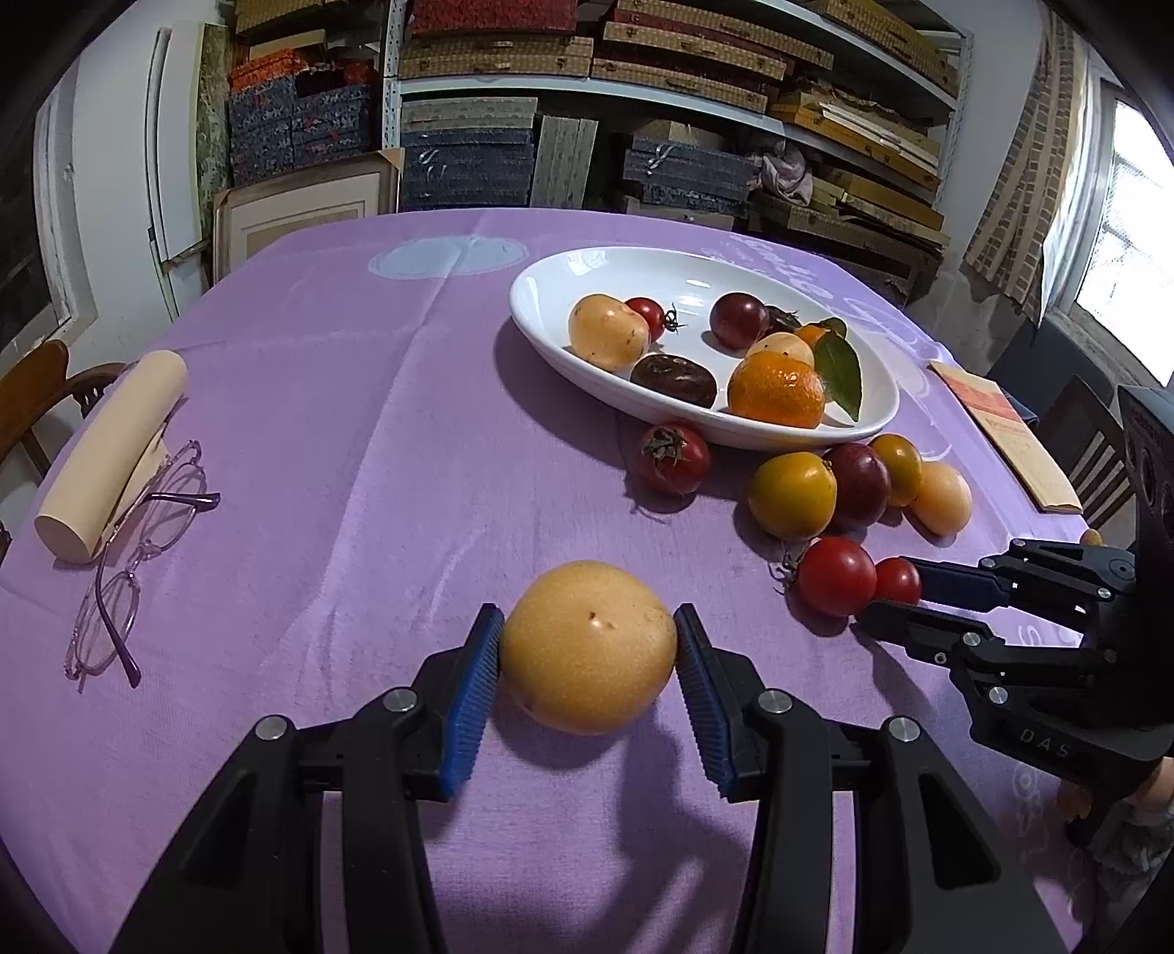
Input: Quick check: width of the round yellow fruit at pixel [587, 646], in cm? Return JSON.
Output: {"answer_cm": 4.0}
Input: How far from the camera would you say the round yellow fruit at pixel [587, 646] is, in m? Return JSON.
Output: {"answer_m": 0.094}
